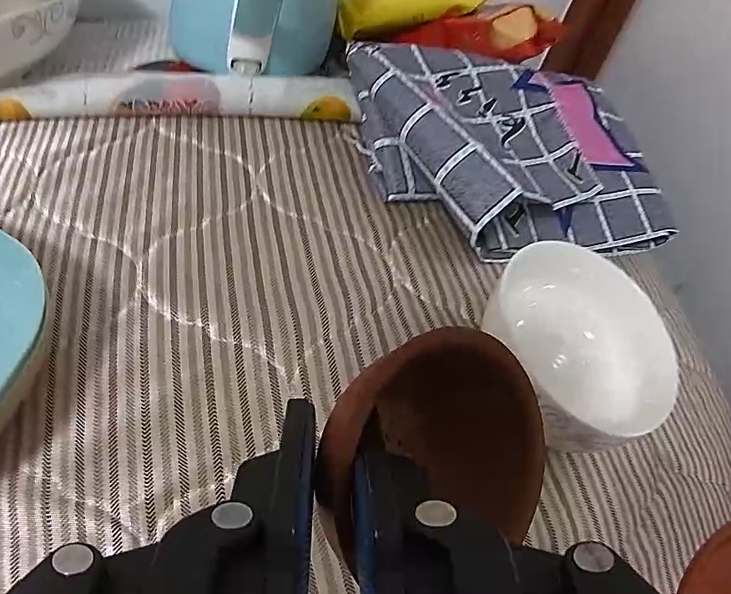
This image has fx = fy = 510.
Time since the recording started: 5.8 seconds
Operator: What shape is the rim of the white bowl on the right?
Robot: Round
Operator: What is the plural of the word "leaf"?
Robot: Leaves
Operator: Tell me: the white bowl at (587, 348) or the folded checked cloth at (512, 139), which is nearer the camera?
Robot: the white bowl
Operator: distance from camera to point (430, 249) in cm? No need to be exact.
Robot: roughly 34 cm
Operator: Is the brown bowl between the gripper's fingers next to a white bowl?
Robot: Yes, it is
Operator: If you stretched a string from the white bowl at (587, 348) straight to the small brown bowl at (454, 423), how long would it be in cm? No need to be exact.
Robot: roughly 19 cm
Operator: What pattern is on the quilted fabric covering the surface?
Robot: Stripes
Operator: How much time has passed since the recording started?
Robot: 5.8 seconds
